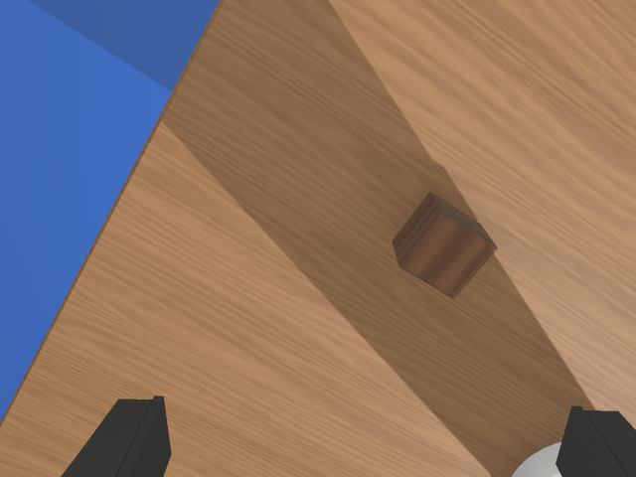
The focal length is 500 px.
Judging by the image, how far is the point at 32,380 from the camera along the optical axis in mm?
292

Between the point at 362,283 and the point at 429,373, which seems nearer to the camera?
the point at 362,283

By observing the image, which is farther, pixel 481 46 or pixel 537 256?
pixel 537 256

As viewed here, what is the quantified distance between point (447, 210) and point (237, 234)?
10.3 centimetres

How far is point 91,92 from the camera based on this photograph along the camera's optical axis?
1.130 metres

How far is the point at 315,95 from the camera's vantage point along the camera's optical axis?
22.2cm

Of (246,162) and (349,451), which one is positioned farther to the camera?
(349,451)

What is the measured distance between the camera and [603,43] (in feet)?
0.690

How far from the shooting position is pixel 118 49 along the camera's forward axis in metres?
1.091

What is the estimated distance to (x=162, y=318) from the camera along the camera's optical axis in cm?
27.2

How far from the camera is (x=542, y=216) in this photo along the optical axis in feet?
0.797

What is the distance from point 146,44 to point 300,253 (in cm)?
100.4

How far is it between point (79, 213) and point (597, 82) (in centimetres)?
126.3

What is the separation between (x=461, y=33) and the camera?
210mm

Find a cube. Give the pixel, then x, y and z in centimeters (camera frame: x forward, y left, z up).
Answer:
(442, 245), at (21.7, -5.4, -0.3)

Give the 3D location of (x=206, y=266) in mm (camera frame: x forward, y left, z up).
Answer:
(258, 58, -15)

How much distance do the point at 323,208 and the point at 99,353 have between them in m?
0.155

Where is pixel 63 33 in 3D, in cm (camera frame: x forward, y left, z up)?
(108.0, 55.2, 44.4)
